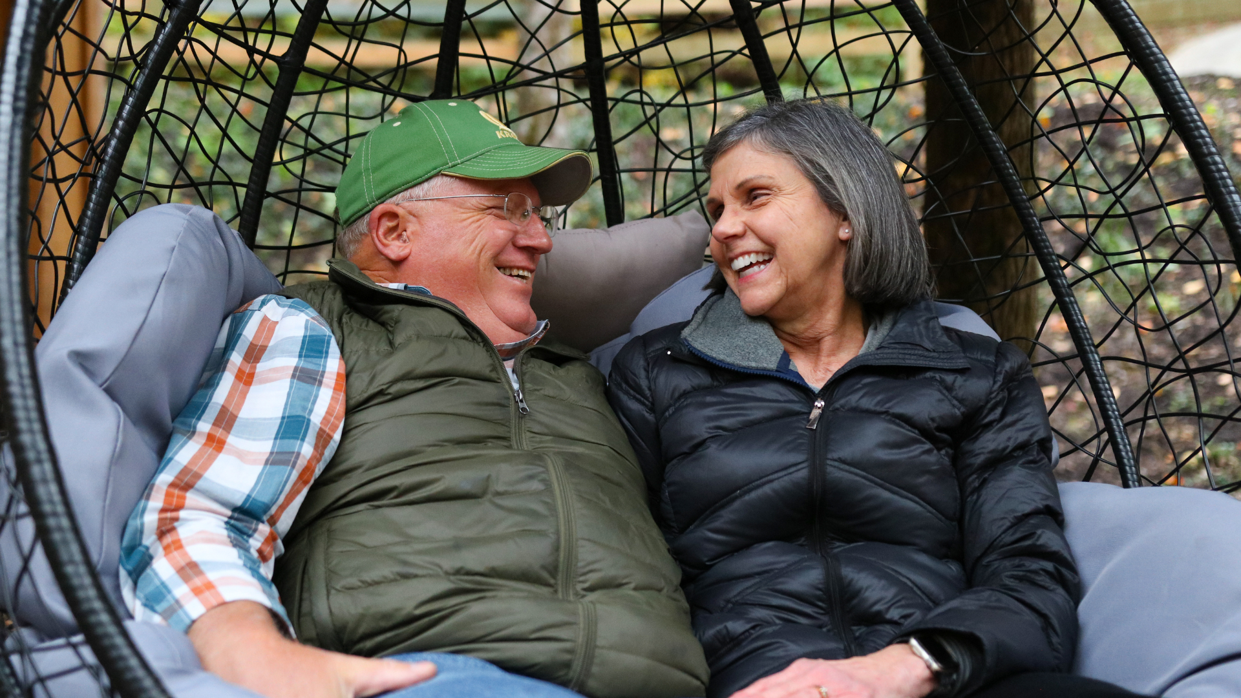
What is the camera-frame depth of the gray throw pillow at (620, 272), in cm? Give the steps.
Edges: (551, 337), (695, 211)
True size parallel to the image plane ≈ 21.3 cm
Apparent size = √((695 - 551)² + (337 - 211)²) = 191 px
Focal length ≈ 2890 px
Distance from the camera = focal length · true size / apparent size = 2890 · 21.3 / 191 = 322.3 cm
